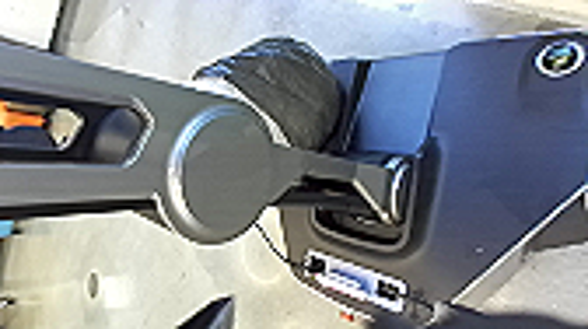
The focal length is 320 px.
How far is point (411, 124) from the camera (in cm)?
58.9
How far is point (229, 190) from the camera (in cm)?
27.9
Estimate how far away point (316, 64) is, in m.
0.605
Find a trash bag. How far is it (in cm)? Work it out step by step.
Position in the image: (278, 71)
Opposite edges: (240, 53), (334, 120)
Apparent span = sqrt((334 - 240)**2 + (120 - 53)**2) = 115 px
Real span ~ 21.2 cm
Depth = focal length * real span / apparent span = 320 * 21.2 / 115 = 59.0 cm
